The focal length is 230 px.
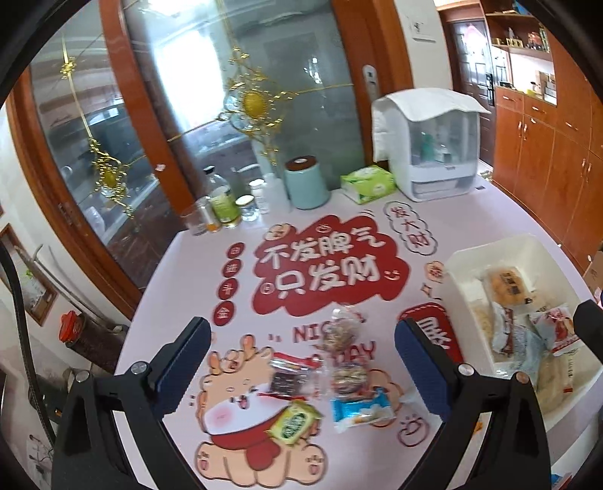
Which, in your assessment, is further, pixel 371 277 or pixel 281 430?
pixel 371 277

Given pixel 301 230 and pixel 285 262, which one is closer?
pixel 285 262

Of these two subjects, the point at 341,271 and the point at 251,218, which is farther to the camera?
the point at 251,218

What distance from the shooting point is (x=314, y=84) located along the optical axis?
1.748ft

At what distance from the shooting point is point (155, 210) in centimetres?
116.6

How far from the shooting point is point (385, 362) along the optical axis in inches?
12.01

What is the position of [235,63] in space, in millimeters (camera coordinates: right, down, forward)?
(-182, -544, 469)

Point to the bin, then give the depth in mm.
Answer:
[467, 253], 305 mm

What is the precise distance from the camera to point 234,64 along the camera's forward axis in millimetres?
472

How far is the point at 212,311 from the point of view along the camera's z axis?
465mm

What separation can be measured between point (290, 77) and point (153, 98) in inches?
17.23

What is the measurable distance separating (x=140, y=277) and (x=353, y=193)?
1181 mm

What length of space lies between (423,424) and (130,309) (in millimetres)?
1481

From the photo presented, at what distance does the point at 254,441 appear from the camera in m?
0.253

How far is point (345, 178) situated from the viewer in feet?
2.047

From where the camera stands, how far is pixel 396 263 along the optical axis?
1.447 feet

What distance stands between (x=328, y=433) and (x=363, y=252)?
360 millimetres

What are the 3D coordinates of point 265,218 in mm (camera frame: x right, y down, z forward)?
(-103, -112, 692)
